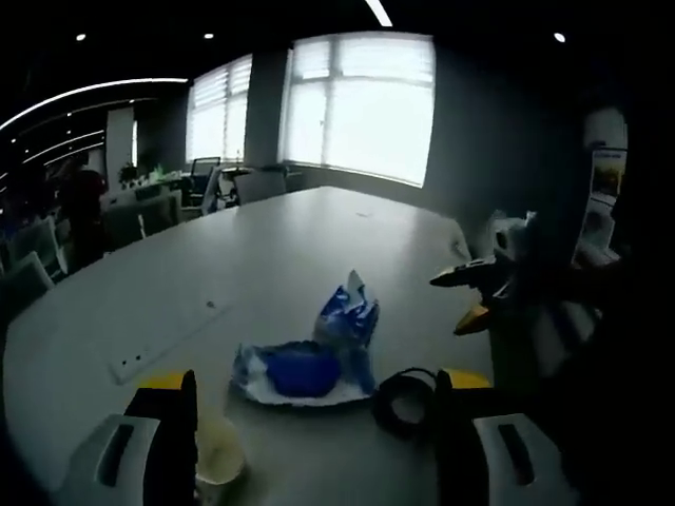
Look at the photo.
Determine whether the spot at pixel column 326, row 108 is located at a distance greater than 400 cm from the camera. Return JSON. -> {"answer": false}
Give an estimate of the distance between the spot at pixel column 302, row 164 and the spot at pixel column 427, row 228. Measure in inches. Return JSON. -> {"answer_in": 80.1}
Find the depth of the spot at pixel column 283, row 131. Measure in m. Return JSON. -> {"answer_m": 2.502}
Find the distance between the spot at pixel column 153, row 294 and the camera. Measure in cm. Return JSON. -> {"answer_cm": 43.7}
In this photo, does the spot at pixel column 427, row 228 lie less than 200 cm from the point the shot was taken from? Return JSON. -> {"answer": true}
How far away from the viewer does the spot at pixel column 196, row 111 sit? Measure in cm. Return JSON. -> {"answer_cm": 304.7}
